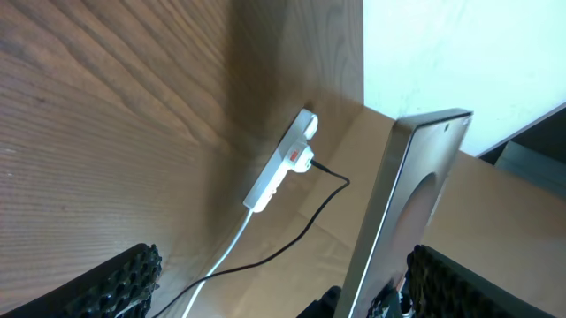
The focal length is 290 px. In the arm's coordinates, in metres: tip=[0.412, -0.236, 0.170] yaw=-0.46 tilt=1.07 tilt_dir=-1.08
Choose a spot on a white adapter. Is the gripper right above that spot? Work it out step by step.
White adapter: at (292, 157)
Spot straight below the gripper: (4, 63)
Offset right in the image ≈ 0.213 m
Offset up in the image ≈ -0.315 m
Image right, in the arm's axes = (cos(yaw), sin(yaw)) = (cos(-0.46), sin(-0.46)) = (0.896, -0.444)
Image up, in the arm's axes = (-sin(yaw), cos(yaw)) = (0.444, 0.896)
Move = offset right × image right + offset up × image up = 0.213 × (0.896, -0.444) + (-0.315) × (0.444, 0.896) = (0.051, -0.377) m
New position = tip + move = (0.412, -0.236) + (0.051, -0.377) = (0.463, -0.613) m
Distance to move = √(0.051² + (-0.377)²) = 0.380 m
Lined up (within 0.02 m)? 0.380 ≥ 0.02, so no
